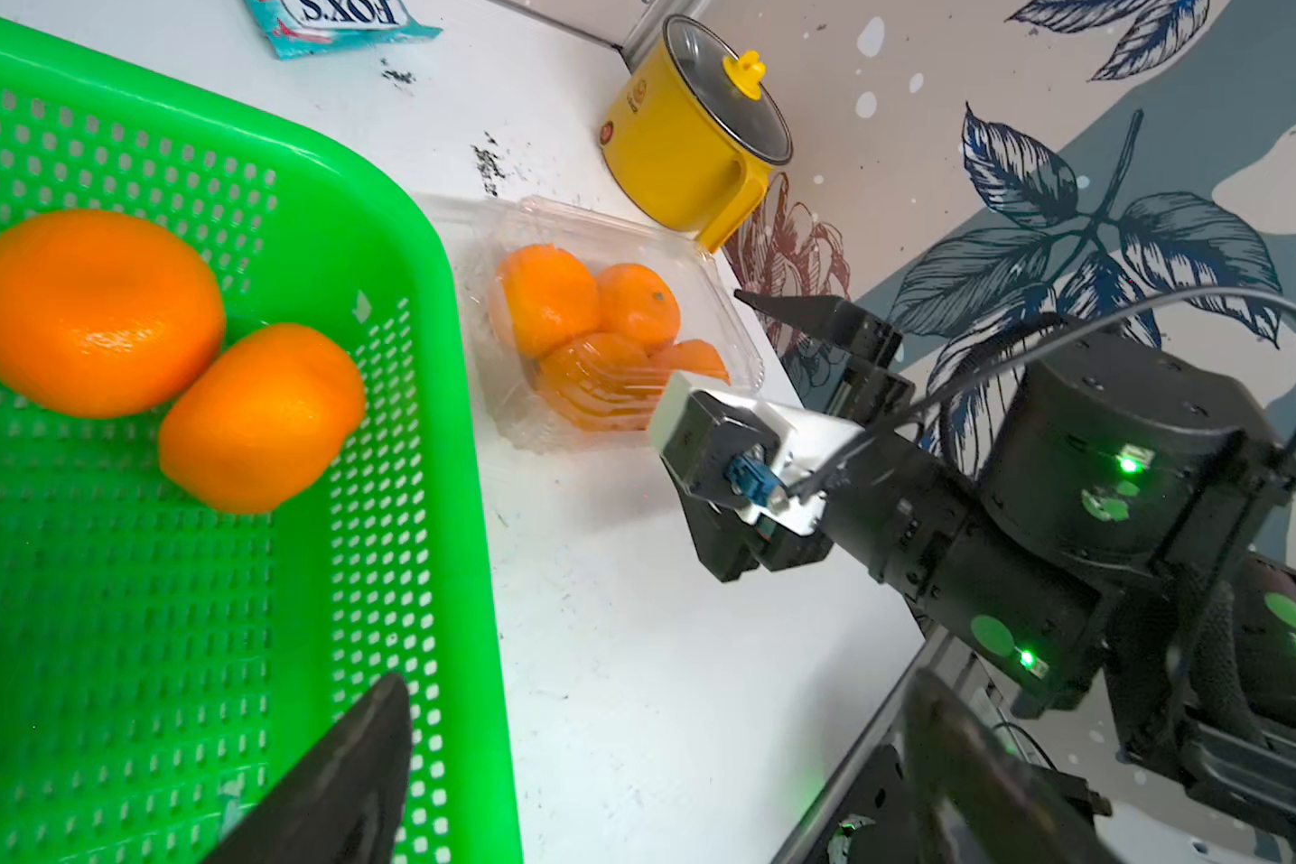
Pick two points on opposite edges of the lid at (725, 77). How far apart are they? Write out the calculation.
Actual size ≈ 16.9 cm
Edges: (676, 14), (789, 158)
Size in pixels = √((789 − 676)² + (158 − 14)²) = 183 px
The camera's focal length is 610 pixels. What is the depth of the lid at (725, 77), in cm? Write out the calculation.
Depth = focal length × actual size / size in pixels = 610 × 16.9 / 183 = 56.3 cm
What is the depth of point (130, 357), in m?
0.222
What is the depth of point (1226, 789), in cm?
19.5
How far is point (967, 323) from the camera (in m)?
0.581
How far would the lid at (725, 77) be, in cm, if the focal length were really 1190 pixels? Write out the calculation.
Depth = focal length × actual size / size in pixels = 1190 × 16.9 / 183 = 109.9 cm
